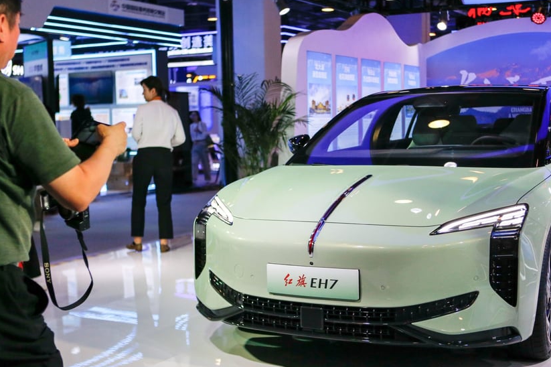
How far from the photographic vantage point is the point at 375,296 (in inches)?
125

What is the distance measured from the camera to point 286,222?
11.2ft

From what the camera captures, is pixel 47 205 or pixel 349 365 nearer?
pixel 47 205

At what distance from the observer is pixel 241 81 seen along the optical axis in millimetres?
10168

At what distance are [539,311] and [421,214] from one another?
0.71 meters

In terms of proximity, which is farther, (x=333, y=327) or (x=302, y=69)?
(x=302, y=69)

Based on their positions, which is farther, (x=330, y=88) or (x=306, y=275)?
(x=330, y=88)

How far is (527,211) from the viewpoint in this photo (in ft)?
10.7

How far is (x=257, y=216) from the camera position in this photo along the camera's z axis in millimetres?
3518

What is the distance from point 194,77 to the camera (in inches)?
1006

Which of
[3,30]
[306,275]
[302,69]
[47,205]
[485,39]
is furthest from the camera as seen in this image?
[485,39]

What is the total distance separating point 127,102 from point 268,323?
12440 mm

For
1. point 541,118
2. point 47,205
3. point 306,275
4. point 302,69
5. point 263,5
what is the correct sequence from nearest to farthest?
point 47,205 < point 306,275 < point 541,118 < point 302,69 < point 263,5

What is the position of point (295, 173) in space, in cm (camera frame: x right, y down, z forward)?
(10, -5, 401)

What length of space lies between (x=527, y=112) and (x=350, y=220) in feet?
4.71

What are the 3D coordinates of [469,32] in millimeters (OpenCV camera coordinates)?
(3855, -2998, 15160)

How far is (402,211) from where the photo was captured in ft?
10.8

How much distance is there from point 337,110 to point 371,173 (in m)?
8.51

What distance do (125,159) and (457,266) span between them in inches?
460

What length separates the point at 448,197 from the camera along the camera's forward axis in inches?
132

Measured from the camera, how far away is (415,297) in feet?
10.3

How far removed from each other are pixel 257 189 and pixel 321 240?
663 millimetres

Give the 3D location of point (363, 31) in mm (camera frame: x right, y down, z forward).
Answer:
(1511, -2592, 13091)
